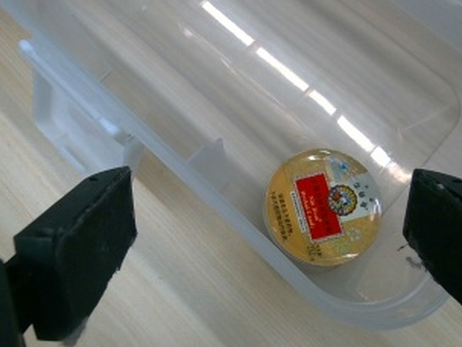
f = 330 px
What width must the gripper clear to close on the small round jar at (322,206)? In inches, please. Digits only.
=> 2.7
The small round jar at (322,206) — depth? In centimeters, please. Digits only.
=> 19.4
